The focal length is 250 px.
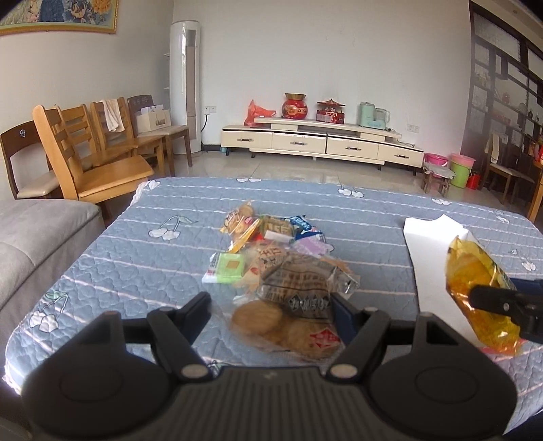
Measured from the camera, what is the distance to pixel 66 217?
0.58 metres

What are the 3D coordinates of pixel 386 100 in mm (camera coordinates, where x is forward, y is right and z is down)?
(2208, 1215, -1452)

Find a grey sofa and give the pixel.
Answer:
[31, 237]

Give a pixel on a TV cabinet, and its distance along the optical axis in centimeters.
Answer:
(319, 142), 234.4 centimeters

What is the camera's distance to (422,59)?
187.7cm

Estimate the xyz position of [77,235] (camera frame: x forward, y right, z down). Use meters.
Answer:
(0.606, -0.581, -0.009)

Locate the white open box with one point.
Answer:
[431, 244]

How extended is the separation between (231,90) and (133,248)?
2.59 metres

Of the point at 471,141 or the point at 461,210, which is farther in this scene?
the point at 471,141

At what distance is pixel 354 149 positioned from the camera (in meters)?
2.33

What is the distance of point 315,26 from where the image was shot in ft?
6.29

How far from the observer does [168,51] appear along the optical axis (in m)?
2.11

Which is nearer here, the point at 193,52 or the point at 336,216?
the point at 336,216

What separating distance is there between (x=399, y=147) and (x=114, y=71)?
277.7 centimetres

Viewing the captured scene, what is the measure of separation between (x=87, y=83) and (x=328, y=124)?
217.1 cm

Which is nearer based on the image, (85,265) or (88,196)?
(85,265)

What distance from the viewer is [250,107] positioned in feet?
8.03

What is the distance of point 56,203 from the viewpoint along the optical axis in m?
0.67

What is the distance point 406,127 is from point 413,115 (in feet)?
0.54

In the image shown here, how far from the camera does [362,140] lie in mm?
2269

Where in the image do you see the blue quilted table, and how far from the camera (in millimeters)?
[136, 258], 368 millimeters
